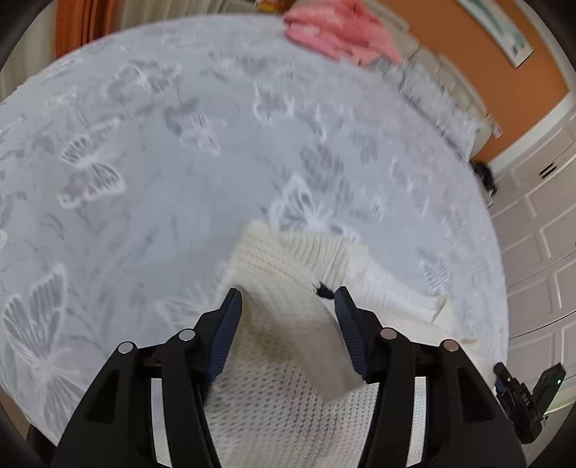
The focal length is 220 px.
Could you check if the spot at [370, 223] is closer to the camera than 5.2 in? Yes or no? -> no
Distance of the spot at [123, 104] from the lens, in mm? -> approximately 193 mm
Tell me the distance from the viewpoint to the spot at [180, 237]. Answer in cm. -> approximately 17.2 cm
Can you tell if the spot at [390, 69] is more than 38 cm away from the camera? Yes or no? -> yes
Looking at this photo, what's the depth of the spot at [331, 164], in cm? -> approximately 30.9 cm
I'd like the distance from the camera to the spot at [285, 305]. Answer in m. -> approximately 0.131 m
